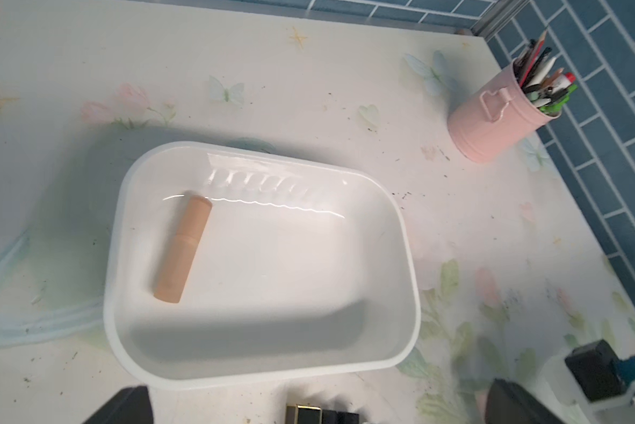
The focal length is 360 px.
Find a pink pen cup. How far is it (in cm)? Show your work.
Pixel: (496, 118)
Edge pixels: (474, 94), (516, 142)
Span in the image = √((516 − 474)² + (142 − 94)²) = 64 px
Real span ≈ 8.6 cm
Depth = focal length × real span ÷ span in the image = 360 × 8.6 ÷ 64 = 48.4 cm
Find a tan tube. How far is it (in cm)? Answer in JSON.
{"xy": [173, 273], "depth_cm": 28.6}
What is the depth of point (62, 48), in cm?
33.7
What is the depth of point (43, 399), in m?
0.237
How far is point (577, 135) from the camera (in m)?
0.660
